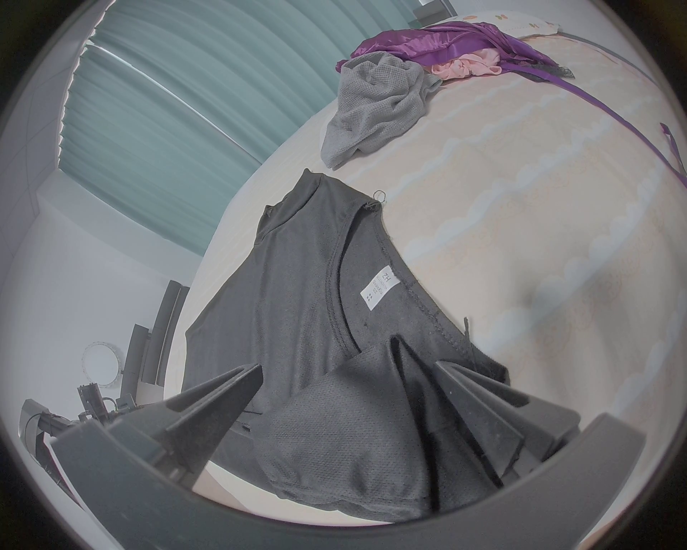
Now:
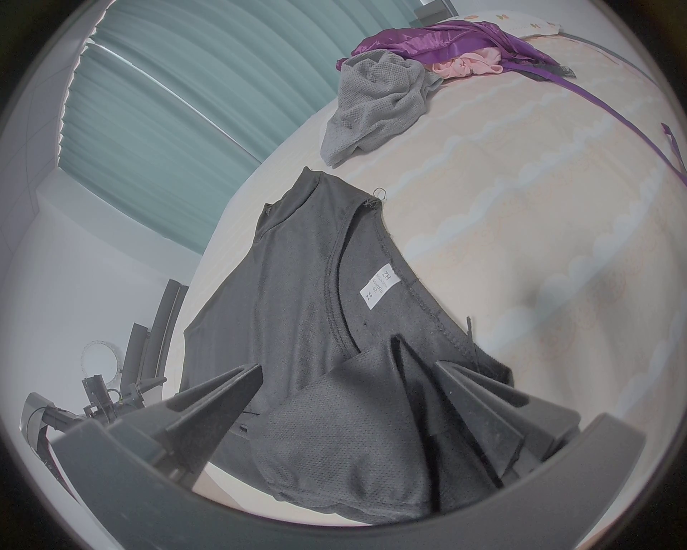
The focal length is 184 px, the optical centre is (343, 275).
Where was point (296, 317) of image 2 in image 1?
[297, 318]
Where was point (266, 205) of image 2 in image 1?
[267, 207]
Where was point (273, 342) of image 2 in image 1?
[275, 342]
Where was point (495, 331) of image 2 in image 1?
[492, 332]
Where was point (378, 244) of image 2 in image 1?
[378, 246]
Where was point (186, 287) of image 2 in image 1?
[187, 288]
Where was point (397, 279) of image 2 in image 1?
[397, 281]
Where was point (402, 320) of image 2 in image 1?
[401, 321]
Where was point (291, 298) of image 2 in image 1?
[292, 300]
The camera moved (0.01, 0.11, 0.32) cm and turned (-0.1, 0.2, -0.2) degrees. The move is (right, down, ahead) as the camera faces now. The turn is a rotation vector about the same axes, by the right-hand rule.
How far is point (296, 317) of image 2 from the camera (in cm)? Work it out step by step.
In image 1: (297, 318)
Lens distortion: small
Without the rotation = (297, 318) rotated by (0.1, -0.2, 0.2) degrees = (296, 318)
Parallax in y = 318 - 317 = 1 px, too small to triangulate
Depth by eye ≈ 17.2 cm
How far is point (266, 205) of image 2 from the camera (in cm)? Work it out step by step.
In image 1: (267, 207)
Lens distortion: small
Without the rotation = (267, 207) rotated by (0.1, -0.2, 0.2) degrees = (266, 206)
Parallax in y = 206 - 205 = 1 px, too small to triangulate
Depth by eye ≈ 34.3 cm
